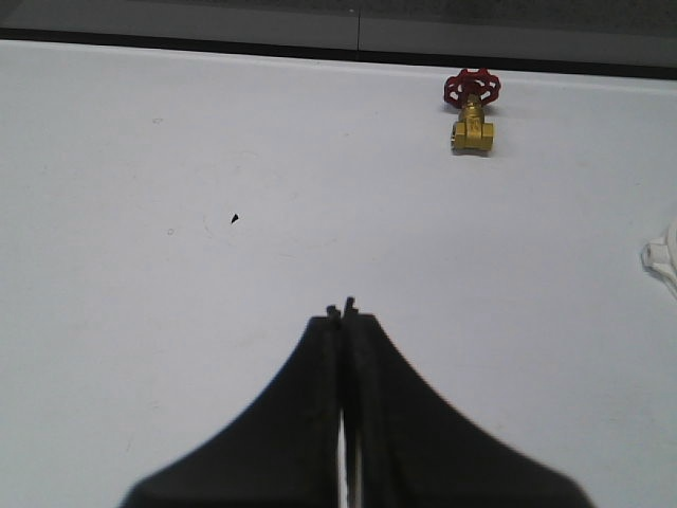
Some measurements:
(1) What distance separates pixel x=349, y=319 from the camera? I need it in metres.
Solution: 0.118
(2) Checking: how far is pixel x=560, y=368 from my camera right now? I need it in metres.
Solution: 0.348
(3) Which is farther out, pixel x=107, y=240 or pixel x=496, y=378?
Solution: pixel x=107, y=240
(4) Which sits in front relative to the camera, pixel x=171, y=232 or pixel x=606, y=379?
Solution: pixel x=606, y=379
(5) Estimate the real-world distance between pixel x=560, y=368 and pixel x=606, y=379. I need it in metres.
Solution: 0.029
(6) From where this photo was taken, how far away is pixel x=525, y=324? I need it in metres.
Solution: 0.369
